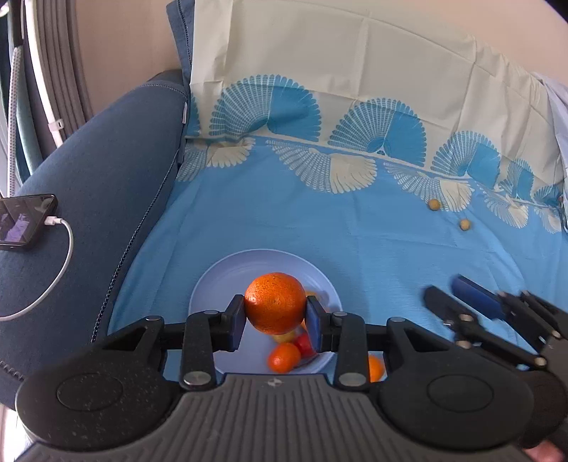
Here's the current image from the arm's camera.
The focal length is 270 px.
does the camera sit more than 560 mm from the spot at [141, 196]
No
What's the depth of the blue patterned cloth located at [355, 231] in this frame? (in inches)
17.9 in
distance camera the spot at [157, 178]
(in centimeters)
42.9 cm
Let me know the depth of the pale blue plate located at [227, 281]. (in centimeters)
35.3 cm
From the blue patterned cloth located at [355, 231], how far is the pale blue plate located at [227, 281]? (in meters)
0.240 m
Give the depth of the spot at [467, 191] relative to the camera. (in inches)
21.8 in
